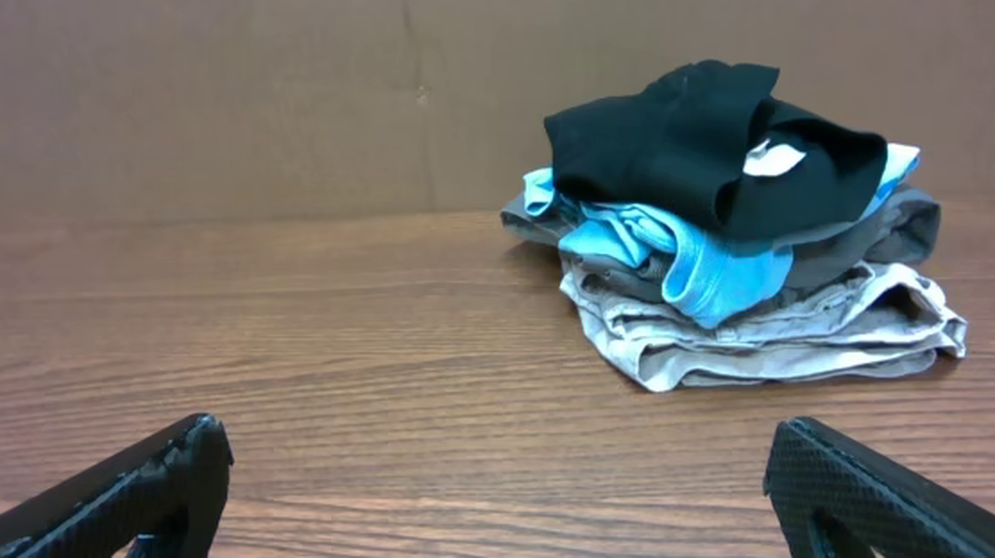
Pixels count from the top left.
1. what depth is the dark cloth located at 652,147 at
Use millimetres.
378
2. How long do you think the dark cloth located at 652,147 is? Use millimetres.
208
